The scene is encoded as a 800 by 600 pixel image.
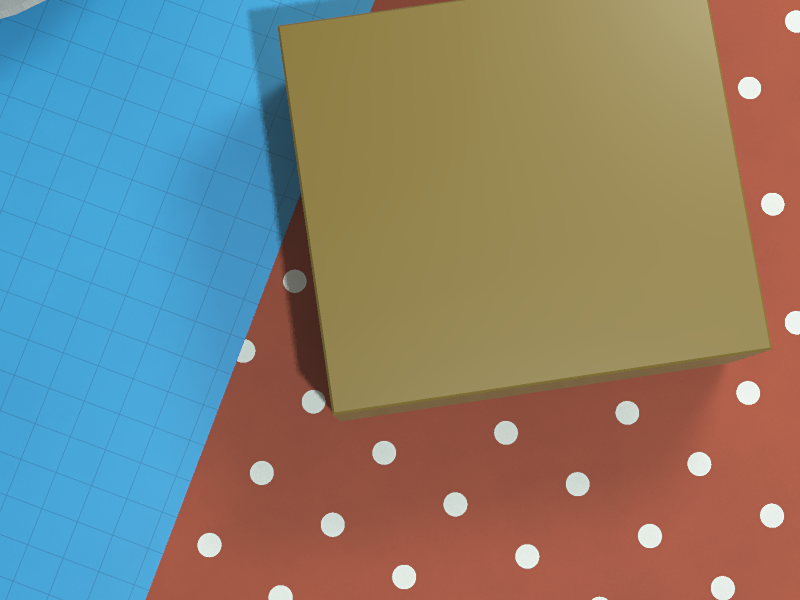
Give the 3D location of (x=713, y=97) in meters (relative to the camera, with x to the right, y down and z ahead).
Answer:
(0.113, -0.073, 0.495)

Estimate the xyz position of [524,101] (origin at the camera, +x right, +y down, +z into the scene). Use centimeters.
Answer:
(4.5, -7.2, 49.5)

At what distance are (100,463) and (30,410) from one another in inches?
1.39

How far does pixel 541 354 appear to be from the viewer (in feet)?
1.588

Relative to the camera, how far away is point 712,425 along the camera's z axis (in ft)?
1.802

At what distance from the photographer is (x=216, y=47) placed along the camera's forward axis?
0.567 metres

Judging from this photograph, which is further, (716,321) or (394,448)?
(394,448)

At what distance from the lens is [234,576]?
1.777ft

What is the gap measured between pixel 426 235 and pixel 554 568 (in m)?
0.149

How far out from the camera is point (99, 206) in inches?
21.99

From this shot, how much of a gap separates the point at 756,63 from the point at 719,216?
0.108 metres

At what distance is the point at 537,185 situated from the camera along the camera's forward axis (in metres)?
0.491

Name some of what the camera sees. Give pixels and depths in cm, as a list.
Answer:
- box [518, 198]: 49.1 cm

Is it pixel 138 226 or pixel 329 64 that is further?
pixel 138 226

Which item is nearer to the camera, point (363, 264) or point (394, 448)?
point (363, 264)

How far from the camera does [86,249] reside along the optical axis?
55.6 cm

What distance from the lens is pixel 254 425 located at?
21.60 inches

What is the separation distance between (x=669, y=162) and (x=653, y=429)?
4.56 inches
